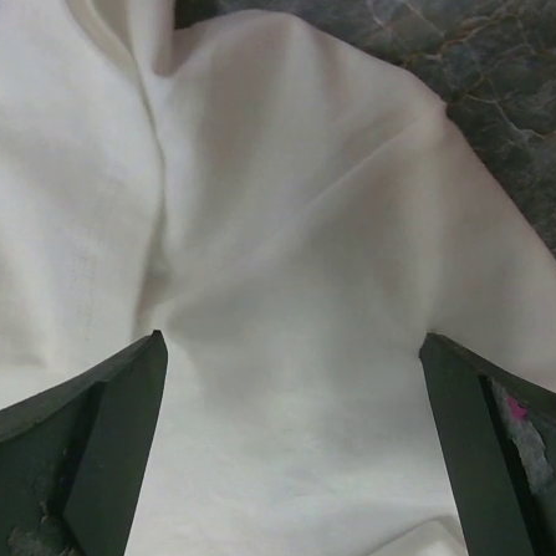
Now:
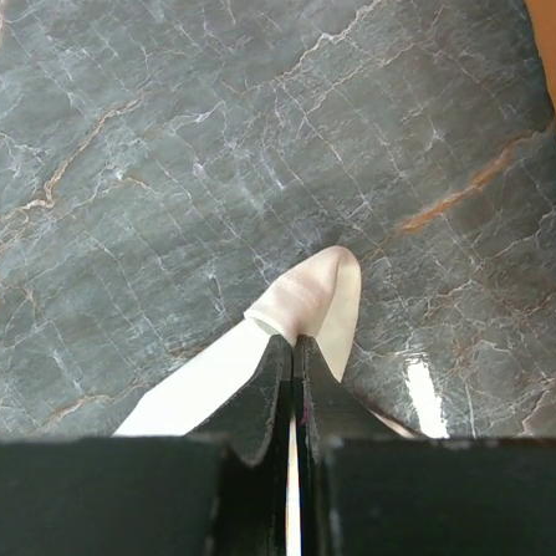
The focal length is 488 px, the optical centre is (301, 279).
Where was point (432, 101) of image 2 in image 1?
out of view
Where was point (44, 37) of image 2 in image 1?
out of view
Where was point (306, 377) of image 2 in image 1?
on the gripper
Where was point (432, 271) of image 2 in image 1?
out of view
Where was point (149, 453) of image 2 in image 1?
on the gripper
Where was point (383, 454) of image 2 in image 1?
on the gripper
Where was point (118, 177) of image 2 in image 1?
out of view
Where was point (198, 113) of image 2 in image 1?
out of view
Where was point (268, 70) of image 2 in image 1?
out of view
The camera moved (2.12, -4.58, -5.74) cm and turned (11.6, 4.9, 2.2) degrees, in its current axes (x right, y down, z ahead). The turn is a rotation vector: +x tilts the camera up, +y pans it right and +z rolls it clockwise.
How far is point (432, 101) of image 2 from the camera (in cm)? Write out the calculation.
Match in image 1: out of view, so can't triangulate
Estimated depth ≈ 20.0 cm
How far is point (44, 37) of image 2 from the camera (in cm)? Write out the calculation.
Match in image 1: out of view, so can't triangulate
Estimated depth ≈ 21.3 cm
